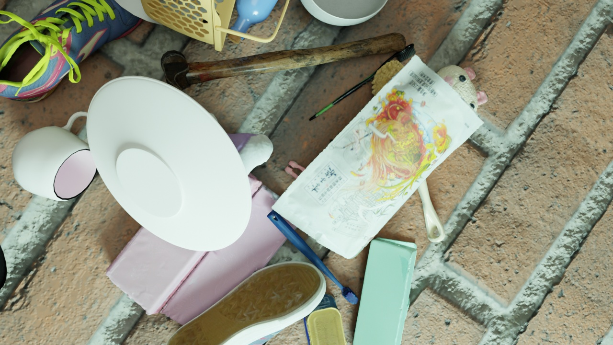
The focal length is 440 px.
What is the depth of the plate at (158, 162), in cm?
49.9
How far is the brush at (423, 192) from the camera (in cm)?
62.8
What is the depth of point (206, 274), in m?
0.58
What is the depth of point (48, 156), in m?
0.52
